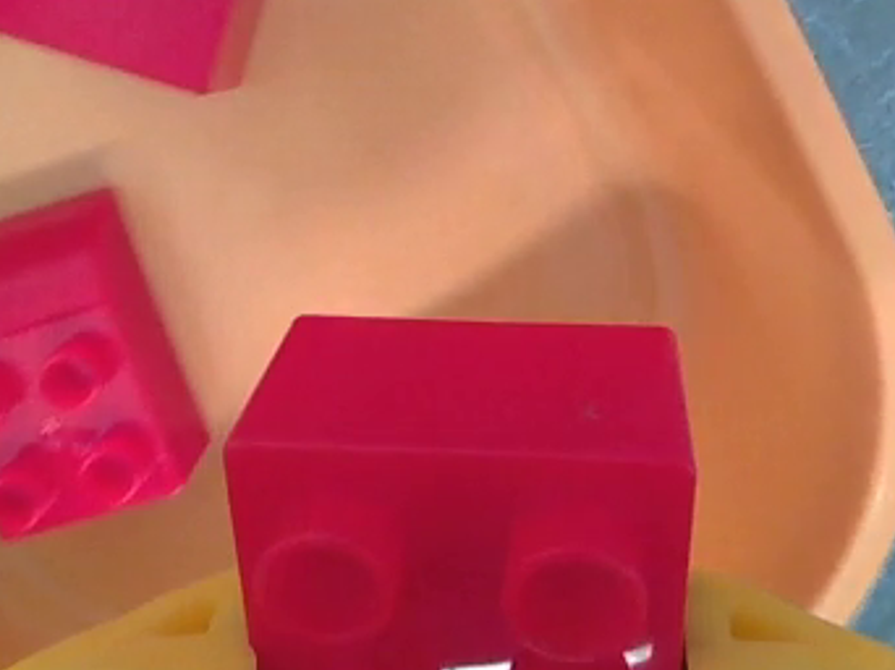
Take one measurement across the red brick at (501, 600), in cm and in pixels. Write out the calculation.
Physical size ≈ 2.8 cm
Edge pixels: (244, 600), (684, 600)
Size in the image = 684 − 244 = 440 px
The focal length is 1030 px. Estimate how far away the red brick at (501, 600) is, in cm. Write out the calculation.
Distance = focal length × physical size ÷ size in the image = 1030 × 2.8 ÷ 440 = 6.6 cm
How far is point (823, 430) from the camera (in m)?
0.135
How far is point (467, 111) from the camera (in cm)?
16.7
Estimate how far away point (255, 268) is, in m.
0.172
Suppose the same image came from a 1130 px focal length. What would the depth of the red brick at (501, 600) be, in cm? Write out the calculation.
Distance = focal length × physical size ÷ size in the image = 1130 × 2.8 ÷ 440 = 7.2 cm
